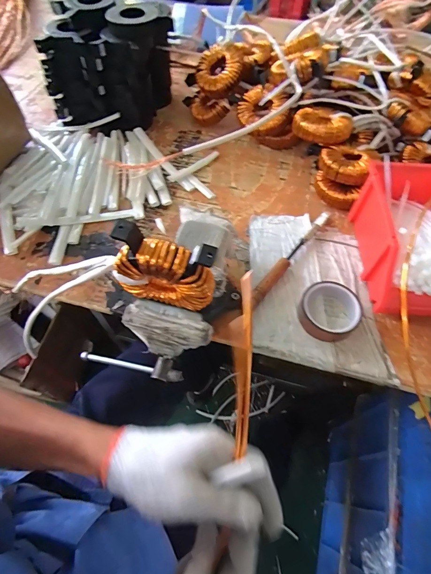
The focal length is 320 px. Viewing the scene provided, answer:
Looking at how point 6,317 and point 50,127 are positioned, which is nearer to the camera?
point 50,127

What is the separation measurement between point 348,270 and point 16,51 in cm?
116.0

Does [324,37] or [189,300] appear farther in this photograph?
[324,37]

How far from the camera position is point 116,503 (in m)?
0.497

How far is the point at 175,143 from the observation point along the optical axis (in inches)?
30.05

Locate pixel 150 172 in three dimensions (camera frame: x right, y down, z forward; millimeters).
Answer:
(-131, -231, 644)

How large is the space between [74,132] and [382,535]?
1.038m

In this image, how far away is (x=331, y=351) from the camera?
1.584 ft

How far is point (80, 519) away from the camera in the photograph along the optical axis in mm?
433

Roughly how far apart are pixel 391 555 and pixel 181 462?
22.26 inches

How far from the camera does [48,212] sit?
23.35 inches

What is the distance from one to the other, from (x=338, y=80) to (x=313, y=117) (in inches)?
3.72

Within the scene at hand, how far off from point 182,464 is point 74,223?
495 mm

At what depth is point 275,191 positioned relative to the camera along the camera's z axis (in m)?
0.678

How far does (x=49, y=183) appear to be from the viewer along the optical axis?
64.1cm

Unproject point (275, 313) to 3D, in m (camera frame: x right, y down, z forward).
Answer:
(0.099, 0.044, 0.525)

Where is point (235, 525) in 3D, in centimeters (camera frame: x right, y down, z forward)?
(1.6, 19.7, 26.2)

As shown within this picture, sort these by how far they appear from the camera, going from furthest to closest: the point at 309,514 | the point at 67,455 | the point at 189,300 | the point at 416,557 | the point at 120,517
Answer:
the point at 309,514
the point at 416,557
the point at 120,517
the point at 189,300
the point at 67,455

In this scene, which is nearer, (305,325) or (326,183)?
(305,325)

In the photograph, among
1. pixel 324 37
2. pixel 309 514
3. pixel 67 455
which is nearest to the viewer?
pixel 67 455

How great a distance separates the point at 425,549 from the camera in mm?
526

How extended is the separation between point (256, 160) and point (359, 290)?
0.376 m

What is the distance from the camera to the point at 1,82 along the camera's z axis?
24.55 inches
